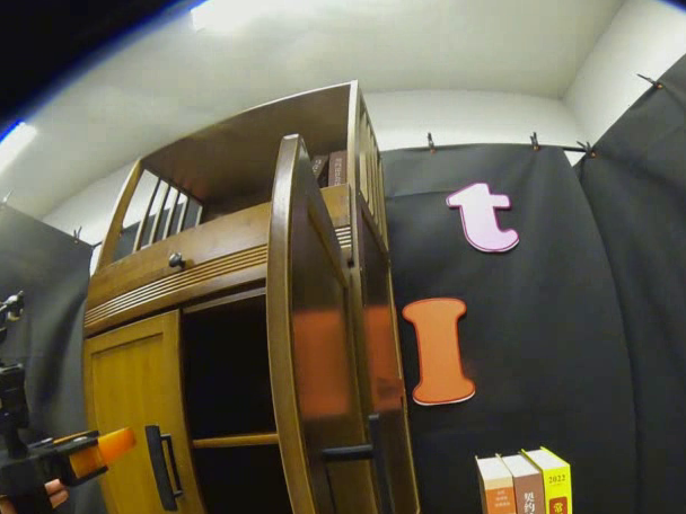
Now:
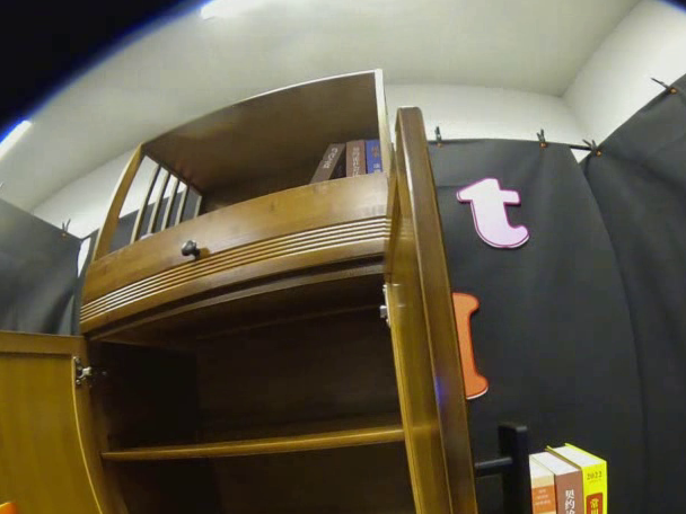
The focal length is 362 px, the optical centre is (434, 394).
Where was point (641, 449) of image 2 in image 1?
[633, 455]
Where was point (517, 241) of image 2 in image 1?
[506, 245]
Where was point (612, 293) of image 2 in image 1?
[604, 296]
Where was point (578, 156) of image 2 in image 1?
[572, 158]
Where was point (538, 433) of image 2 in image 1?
[527, 437]
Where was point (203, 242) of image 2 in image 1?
[191, 253]
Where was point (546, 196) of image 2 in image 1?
[538, 199]
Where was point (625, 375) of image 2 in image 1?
[618, 379]
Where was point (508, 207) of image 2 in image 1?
[498, 212]
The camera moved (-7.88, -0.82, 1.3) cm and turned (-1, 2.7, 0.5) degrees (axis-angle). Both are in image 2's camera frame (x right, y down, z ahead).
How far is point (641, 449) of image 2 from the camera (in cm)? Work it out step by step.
Match in image 1: (633, 455)
Lens distortion: too large to triangulate
Estimated depth: about 95.2 cm
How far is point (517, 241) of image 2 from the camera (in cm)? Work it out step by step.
Match in image 1: (506, 245)
Lens distortion: too large to triangulate
Estimated depth: about 96.4 cm
